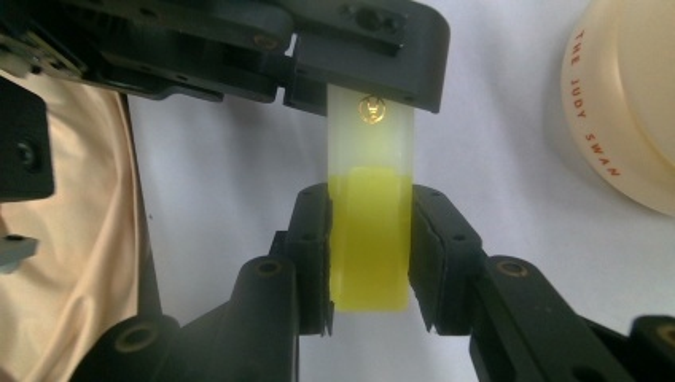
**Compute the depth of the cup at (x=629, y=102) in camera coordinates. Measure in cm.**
10.1 cm

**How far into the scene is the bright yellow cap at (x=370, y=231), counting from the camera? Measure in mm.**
87 mm

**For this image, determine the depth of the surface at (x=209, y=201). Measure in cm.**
16.2 cm

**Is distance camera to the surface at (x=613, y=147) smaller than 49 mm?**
no

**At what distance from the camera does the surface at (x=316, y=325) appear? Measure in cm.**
7.3 cm

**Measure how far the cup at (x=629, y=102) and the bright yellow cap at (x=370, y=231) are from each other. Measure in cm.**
8.7 cm

